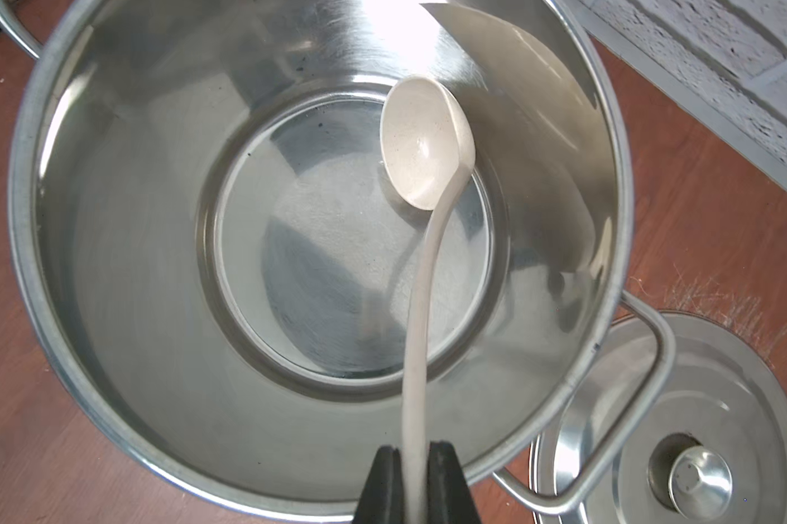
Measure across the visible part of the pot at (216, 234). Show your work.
Actual span ~ 25.8 cm
Edges: (10, 229), (631, 209)
Span in the image = sqrt((631 - 10)**2 + (229 - 209)**2) = 621 px
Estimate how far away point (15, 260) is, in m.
0.145
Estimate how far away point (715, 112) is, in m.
0.399
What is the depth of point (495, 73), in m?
0.235
